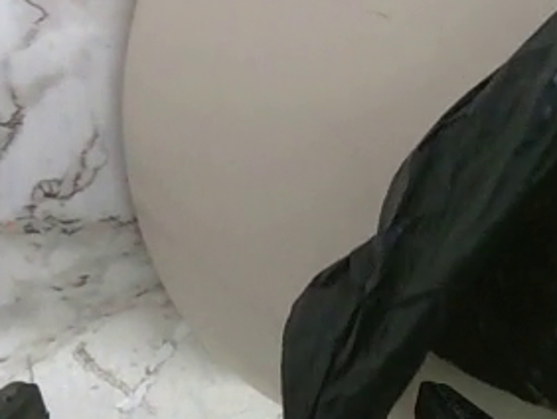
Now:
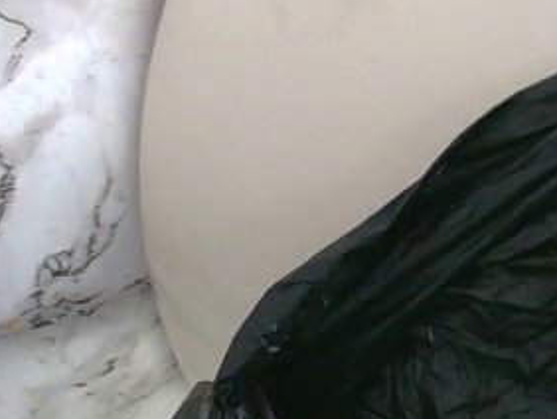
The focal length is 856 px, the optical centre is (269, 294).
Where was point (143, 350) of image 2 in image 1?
[112, 274]
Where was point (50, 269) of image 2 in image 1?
[43, 191]
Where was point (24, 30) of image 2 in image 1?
[42, 13]
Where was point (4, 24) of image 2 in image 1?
[28, 6]
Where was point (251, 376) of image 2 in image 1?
moved
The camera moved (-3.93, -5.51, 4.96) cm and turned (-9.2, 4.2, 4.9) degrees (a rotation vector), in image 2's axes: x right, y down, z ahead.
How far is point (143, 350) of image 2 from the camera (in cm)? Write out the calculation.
Match in image 1: (112, 274)
Lens distortion: small
Corrected for the turn = (112, 274) rotated by (9.2, -4.2, -4.9) degrees = (36, 150)
Parallax in y = 150 - 350 = -200 px
Pixels from centre = 150 - 294 = -144 px
Depth = (focal length * move down - pixels from centre * move ahead) / parallax = (856 * (-5.51) - (-144) * 4.96) / (-200) = (-4716.56 - (-714.24)) / (-200) = -4002.32 / (-200) = 20.0 cm
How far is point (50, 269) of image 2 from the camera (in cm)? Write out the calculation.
Match in image 1: (43, 191)
Lens distortion: small
Corrected for the turn = (43, 191) rotated by (9.2, -4.2, -4.9) degrees = (-49, 67)
Parallax in y = 67 - 269 = -202 px
Pixels from centre = 67 - 294 = -227 px
Depth = (focal length * move down - pixels from centre * move ahead) / parallax = (856 * (-5.51) - (-227) * 4.96) / (-202) = (-4716.56 - (-1125.92)) / (-202) = -3590.64 / (-202) = 17.8 cm
